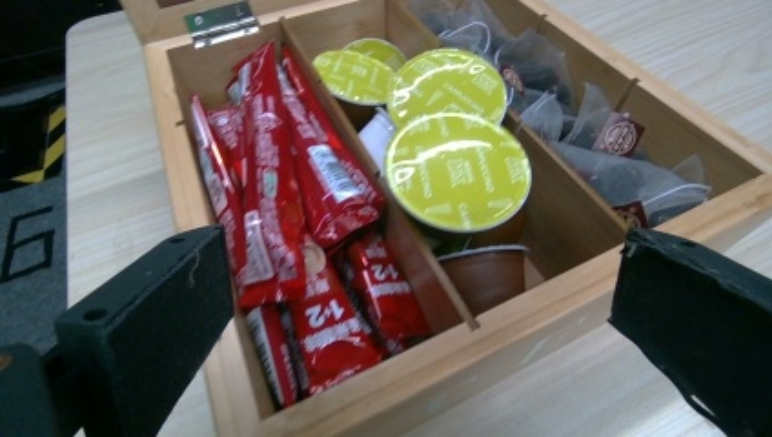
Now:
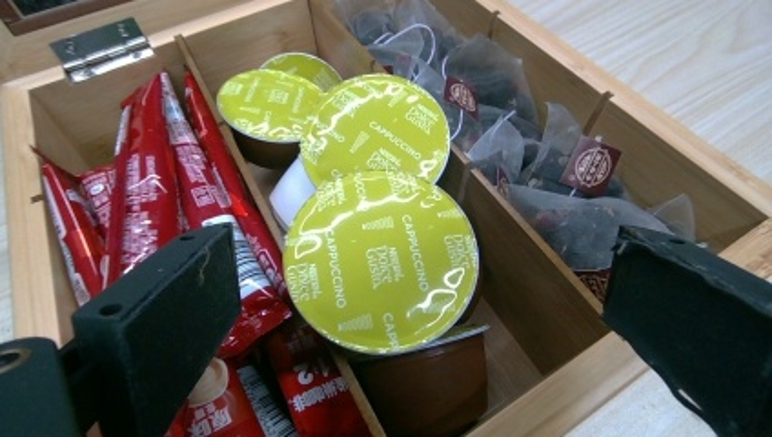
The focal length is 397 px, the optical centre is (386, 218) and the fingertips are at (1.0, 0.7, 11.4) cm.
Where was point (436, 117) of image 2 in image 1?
[496, 83]
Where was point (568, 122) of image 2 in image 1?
[602, 103]
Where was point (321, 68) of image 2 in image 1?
[392, 53]
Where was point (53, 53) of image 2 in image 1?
[185, 24]
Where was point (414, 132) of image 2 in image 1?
[479, 92]
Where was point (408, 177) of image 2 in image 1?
[477, 117]
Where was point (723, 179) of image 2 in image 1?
[727, 144]
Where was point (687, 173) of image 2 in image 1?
[698, 140]
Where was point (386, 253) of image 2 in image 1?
[462, 164]
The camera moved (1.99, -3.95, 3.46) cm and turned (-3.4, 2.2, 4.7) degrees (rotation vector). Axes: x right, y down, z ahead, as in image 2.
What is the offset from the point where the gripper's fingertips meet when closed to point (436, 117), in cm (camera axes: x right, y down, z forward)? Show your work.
Match in image 1: (496, 83)
Lens distortion: small
With the camera's turn undone = (496, 83) rotated by (3.4, -2.2, -4.7) degrees = (470, 49)
Shift in y = 49 - 117 = -68 px
Pixels from centre = 49 - 218 = -169 px
Depth = (focal length × move down - pixels from centre × move ahead) / shift = (397 × (-3.95) - (-169) × 3.46) / (-68) = (-1568.15 - (-584.74)) / (-68) = -983.41 / (-68) = 14.5 cm
Right of the camera = (x - centre x) × depth / focal length = (436 - 386) × 14.5 / 397 = 1.8 cm
Down from the camera = (y - centre y) × depth / focal length = (117 - 218) × 14.5 / 397 = -3.7 cm
Offset = (right, down, depth) - fingertips = (1.8, -3.7, 14.5) - (1.0, 0.7, 11.4) = (0.8, -4.4, 3.1) cm
Between the fingers? no
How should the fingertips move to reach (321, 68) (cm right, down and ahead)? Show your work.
Match in image 1: (392, 53)
Lens distortion: small
With the camera's turn undone = (392, 53) rotated by (3.4, -2.2, -4.7) degrees = (362, 25)
Shift in y = 25 - 68 = -43 px
Pixels from centre = 25 - 218 = -193 px
Depth = (focal length × move down - pixels from centre × move ahead) / shift = (397 × (-3.95) - (-193) × 3.46) / (-43) = (-1568.15 - (-667.78)) / (-43) = -900.37 / (-43) = 20.9 cm
Right of the camera = (x - centre x) × depth / focal length = (321 - 386) × 20.9 / 397 = -3.4 cm
Down from the camera = (y - centre y) × depth / focal length = (68 - 218) × 20.9 / 397 = -7.9 cm
Offset = (right, down, depth) - fingertips = (-3.4, -7.9, 20.9) - (1.0, 0.7, 11.4) = (-4.4, -8.6, 9.5) cm
Between the fingers? no
